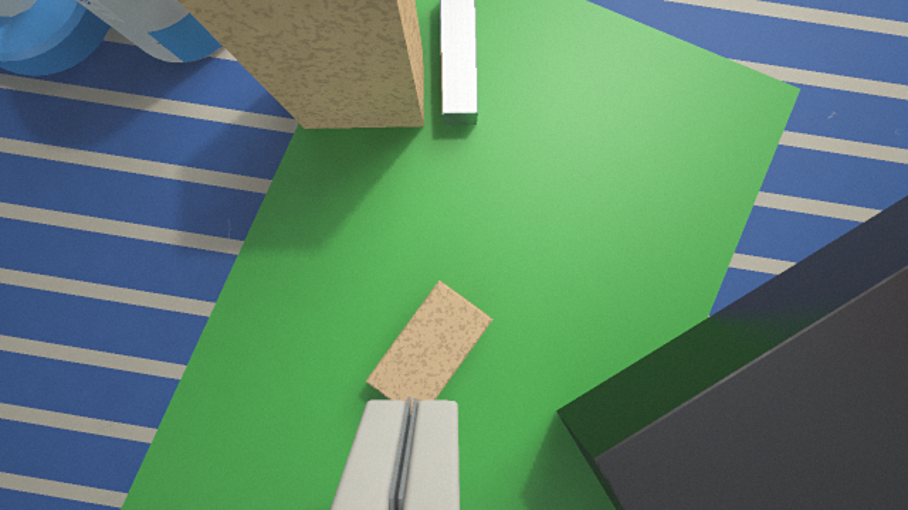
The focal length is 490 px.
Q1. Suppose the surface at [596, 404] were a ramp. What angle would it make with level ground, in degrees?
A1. 90

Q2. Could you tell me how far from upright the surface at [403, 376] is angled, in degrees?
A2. 90

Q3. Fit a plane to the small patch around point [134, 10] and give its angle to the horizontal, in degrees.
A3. 90

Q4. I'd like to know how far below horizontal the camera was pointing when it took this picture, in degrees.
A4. 87

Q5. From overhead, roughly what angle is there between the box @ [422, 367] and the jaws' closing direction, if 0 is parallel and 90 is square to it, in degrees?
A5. 54

